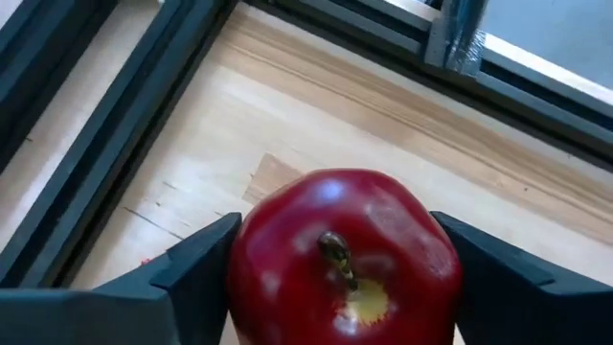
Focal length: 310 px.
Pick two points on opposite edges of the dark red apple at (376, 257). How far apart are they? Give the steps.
True span ≈ 5.8 cm
Opposite edges: (231, 257), (457, 257)
Span in pixels = 457 − 231 = 226 px
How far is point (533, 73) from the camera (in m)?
0.15
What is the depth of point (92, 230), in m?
0.14
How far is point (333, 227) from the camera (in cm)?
7.4
